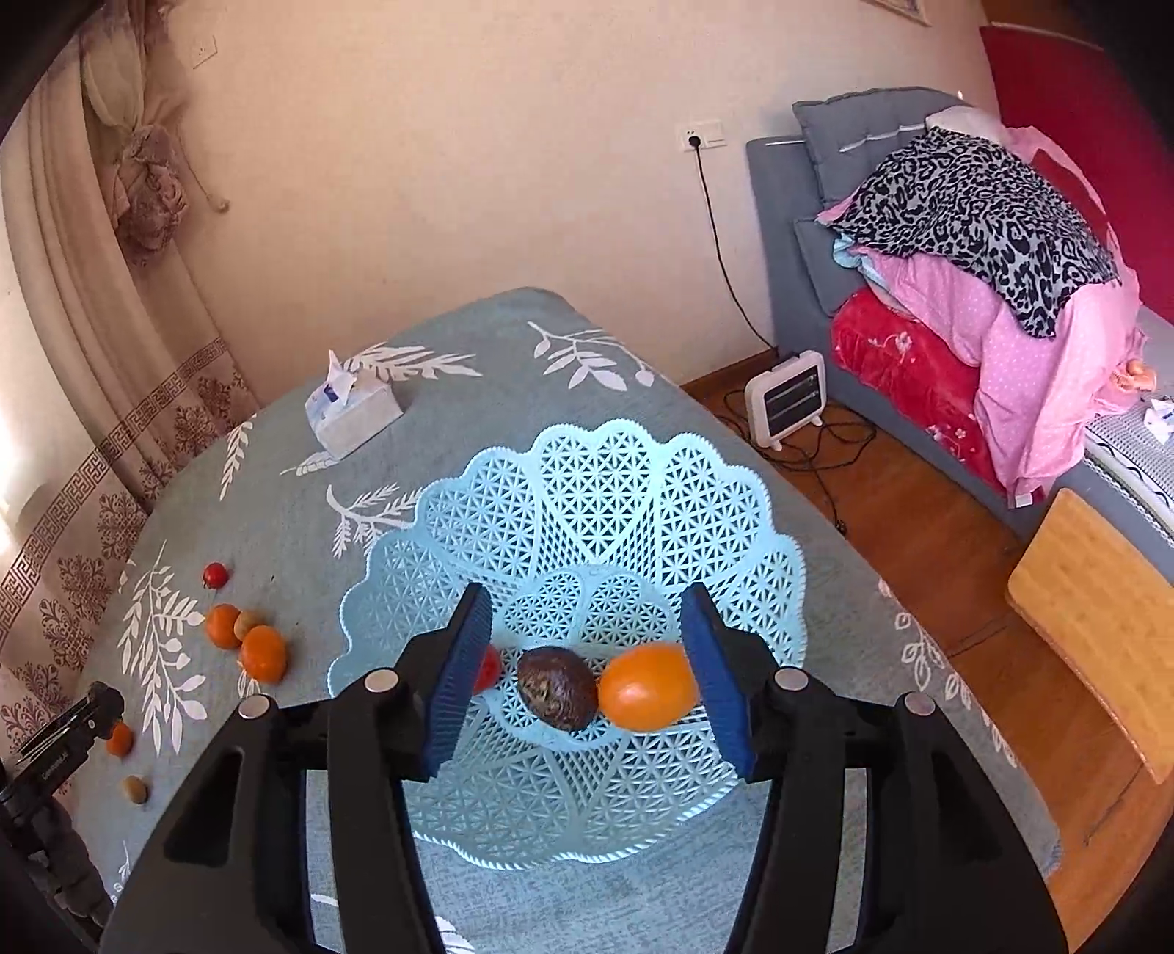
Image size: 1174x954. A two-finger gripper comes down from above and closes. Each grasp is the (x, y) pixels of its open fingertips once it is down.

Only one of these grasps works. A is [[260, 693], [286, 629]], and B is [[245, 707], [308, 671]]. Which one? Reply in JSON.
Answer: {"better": "A", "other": "misses"}

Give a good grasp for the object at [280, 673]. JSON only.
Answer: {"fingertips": [[244, 679], [302, 640]]}

